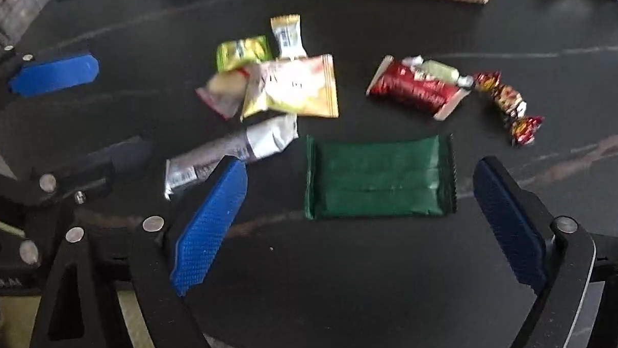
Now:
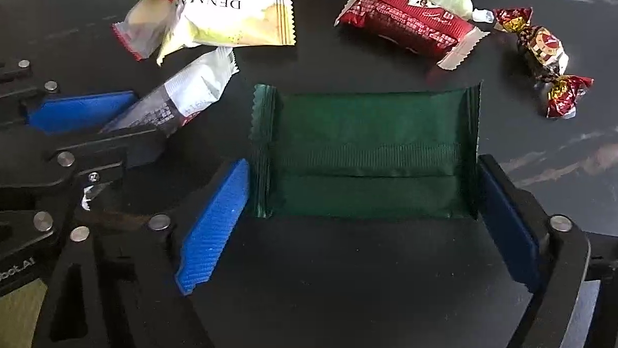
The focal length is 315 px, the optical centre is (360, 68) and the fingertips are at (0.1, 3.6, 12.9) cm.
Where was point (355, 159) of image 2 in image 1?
[369, 180]
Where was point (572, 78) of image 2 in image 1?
[529, 118]
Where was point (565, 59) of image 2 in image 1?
[524, 106]
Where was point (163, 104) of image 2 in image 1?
[244, 148]
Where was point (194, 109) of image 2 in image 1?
[265, 154]
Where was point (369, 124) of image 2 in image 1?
[377, 159]
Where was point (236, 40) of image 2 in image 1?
[300, 111]
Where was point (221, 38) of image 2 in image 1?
[290, 108]
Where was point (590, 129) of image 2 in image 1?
[548, 151]
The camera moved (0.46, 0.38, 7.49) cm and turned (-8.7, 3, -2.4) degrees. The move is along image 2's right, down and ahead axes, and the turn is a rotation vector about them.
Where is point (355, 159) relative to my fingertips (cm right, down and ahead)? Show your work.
Match in image 1: (369, 180)
Lens distortion: too large to triangulate
Estimated depth ≈ 10.9 cm
Right of the camera = (x − centre x) × depth / focal length = (355 − 360) × 10.9 / 315 = -0.2 cm
Down from the camera = (y − centre y) × depth / focal length = (159 − 68) × 10.9 / 315 = 3.1 cm
From the fingertips = (right, down, depth) − fingertips = (-0.2, 3.1, 10.9) − (0.1, 3.6, 12.9) = (-0.3, -0.5, -2.0) cm
Between the fingers? yes
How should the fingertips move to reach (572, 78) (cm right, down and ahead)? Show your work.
Match in image 1: (529, 118)
Lens distortion: too large to triangulate
Estimated depth ≈ 11.9 cm
Right of the camera ≈ 9.6 cm
Down from the camera ≈ 0.5 cm
From the fingertips = (right, down, depth) − fingertips = (9.6, 0.5, 11.9) − (0.1, 3.6, 12.9) = (9.5, -3.1, -1.0) cm
Between the fingers? no
